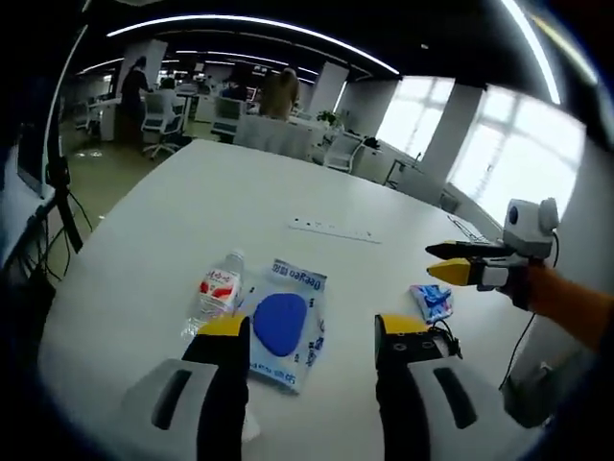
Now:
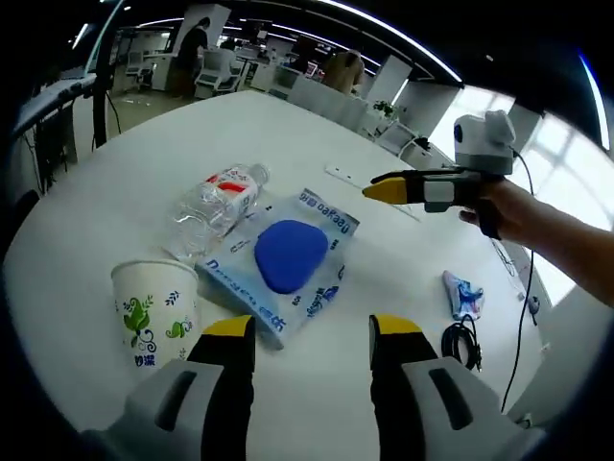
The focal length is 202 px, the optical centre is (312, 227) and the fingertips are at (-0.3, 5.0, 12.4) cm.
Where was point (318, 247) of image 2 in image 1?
[300, 309]
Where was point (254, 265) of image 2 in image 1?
[258, 342]
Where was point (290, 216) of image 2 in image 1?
[270, 291]
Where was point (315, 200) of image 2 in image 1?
[285, 268]
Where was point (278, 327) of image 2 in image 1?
[291, 381]
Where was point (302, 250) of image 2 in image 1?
[288, 316]
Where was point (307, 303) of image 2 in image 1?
[305, 358]
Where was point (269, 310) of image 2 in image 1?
[281, 371]
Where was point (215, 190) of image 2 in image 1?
[212, 300]
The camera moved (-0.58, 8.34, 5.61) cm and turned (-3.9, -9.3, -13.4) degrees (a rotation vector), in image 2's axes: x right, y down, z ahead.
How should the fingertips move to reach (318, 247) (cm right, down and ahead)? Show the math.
Match in image 1: (300, 309)
Lens distortion: too large to triangulate
Depth ~ 25.5 cm
Right of the camera = (x - centre x) * depth / focal length = (318 - 312) * 25.5 / 202 = 0.8 cm
Down from the camera = (y - centre y) * depth / focal length = (247 - 227) * 25.5 / 202 = 2.5 cm
From the fingertips = (right, down, depth) - fingertips = (0.8, 2.5, 25.5) - (-0.3, 5.0, 12.4) = (1.1, -2.5, 13.1) cm
If I closed now, would that point be between the fingertips? no
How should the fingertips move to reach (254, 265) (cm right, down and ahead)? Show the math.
Match in image 1: (258, 342)
Lens distortion: too large to triangulate
Depth ~ 20.0 cm
Right of the camera ~ -6.0 cm
Down from the camera ~ 3.9 cm
From the fingertips = (right, down, depth) - fingertips = (-6.0, 3.9, 20.0) - (-0.3, 5.0, 12.4) = (-5.7, -1.1, 7.6) cm
If I closed now, would that point be between the fingertips? no
